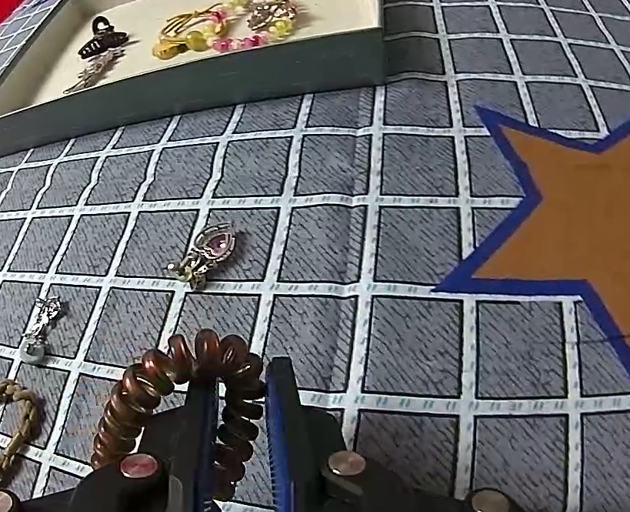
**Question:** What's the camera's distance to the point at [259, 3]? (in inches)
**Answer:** 12 in

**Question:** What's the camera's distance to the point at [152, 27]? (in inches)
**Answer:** 13 in

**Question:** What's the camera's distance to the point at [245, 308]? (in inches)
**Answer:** 7 in

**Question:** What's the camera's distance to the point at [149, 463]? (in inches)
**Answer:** 3 in

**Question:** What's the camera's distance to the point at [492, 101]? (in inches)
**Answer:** 9 in

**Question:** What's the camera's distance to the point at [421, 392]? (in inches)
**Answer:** 6 in

